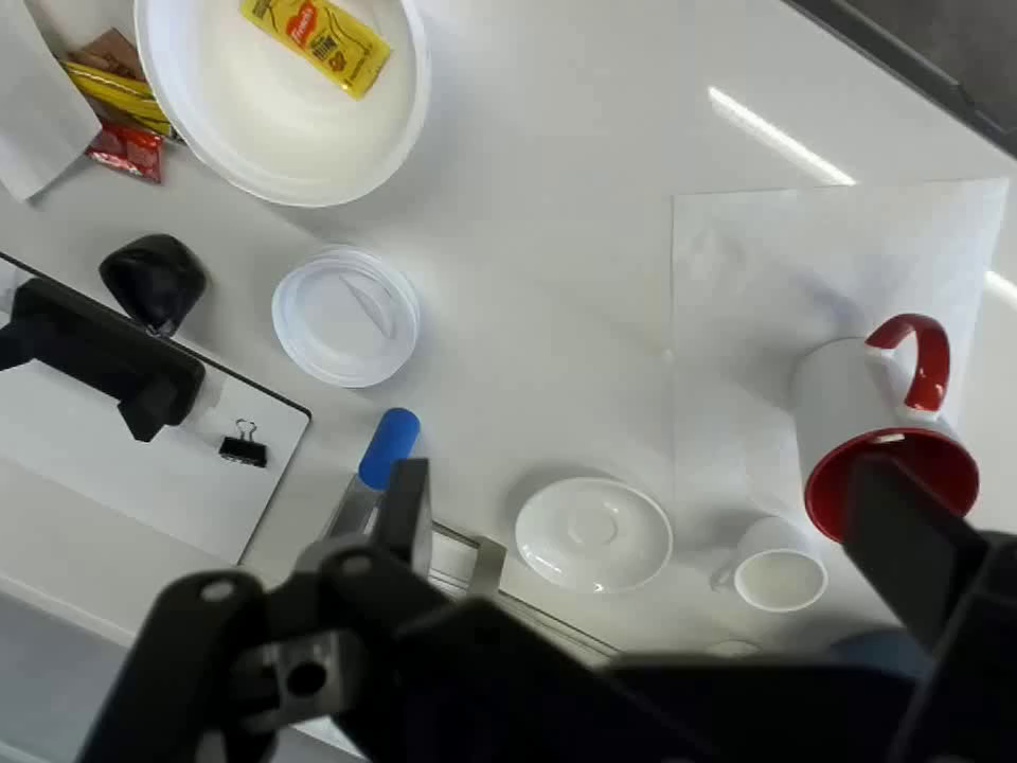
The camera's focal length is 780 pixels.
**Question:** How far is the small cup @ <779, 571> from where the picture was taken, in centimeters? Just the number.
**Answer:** 57.9

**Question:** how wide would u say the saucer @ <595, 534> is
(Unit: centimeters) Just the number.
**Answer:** 12.1

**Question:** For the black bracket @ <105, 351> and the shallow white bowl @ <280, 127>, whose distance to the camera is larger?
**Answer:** black bracket

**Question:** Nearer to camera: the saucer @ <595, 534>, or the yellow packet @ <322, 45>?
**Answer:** yellow packet

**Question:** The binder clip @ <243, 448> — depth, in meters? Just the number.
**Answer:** 0.622

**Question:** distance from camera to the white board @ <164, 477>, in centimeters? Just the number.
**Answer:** 65.9

